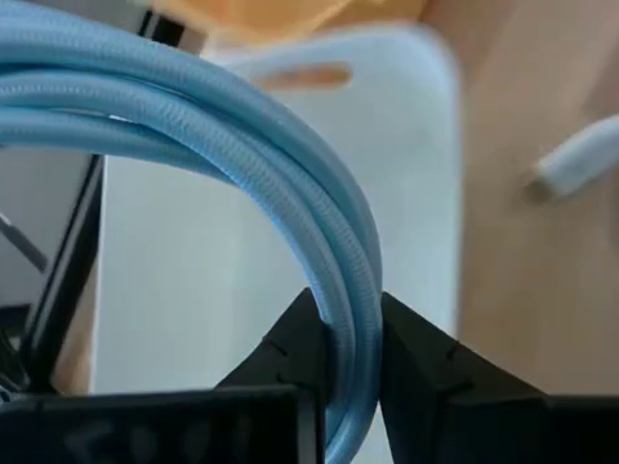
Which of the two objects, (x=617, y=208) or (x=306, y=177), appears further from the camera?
(x=617, y=208)

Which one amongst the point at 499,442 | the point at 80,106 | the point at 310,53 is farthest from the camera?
the point at 310,53

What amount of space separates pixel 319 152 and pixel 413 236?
126mm

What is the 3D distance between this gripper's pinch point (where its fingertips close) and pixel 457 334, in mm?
110

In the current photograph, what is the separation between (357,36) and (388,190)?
8.7 cm

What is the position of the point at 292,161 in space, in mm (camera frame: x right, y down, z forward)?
(-3, -14, 85)

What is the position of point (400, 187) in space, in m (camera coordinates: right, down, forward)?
(0.045, -0.022, 0.207)

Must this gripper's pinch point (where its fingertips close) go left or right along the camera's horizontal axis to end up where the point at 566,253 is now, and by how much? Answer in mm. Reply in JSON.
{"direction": "right", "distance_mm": 100}

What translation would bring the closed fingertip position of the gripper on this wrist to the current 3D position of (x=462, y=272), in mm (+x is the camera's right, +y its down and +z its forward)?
(61, -1, 89)

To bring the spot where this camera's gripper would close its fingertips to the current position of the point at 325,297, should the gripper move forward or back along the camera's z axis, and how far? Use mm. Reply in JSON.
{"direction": "back", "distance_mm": 25}

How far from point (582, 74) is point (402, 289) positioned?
12.3 centimetres

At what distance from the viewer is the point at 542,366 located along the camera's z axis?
0.592 feet

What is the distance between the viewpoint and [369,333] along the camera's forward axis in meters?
0.087

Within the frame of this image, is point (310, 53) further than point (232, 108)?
Yes

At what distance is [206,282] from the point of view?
260mm

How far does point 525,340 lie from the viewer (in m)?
0.184

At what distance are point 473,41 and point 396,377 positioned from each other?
0.183 m

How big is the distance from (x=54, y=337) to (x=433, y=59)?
32.7 centimetres

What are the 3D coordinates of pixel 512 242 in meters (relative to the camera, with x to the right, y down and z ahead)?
(0.093, 0.005, 0.189)

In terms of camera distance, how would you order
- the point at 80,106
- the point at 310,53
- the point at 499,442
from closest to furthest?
1. the point at 499,442
2. the point at 80,106
3. the point at 310,53

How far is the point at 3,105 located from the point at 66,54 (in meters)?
0.016

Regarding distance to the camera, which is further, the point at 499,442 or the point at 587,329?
the point at 587,329

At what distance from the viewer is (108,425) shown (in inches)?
1.40

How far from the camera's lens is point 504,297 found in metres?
0.189

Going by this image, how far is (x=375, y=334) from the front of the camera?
3.43 inches

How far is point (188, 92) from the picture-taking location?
79 millimetres

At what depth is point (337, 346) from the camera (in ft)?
0.274
